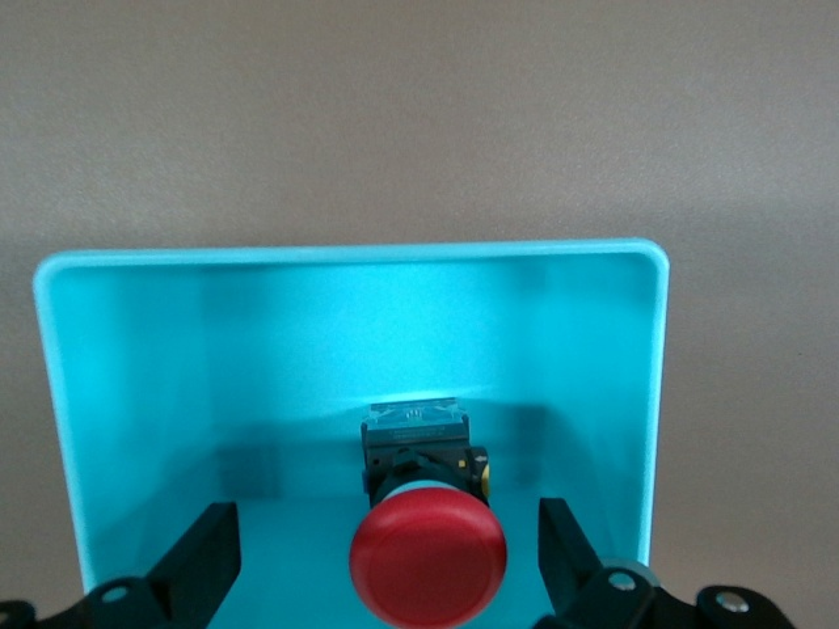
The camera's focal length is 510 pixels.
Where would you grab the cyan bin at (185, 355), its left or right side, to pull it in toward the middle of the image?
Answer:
right
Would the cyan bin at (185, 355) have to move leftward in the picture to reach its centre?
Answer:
no
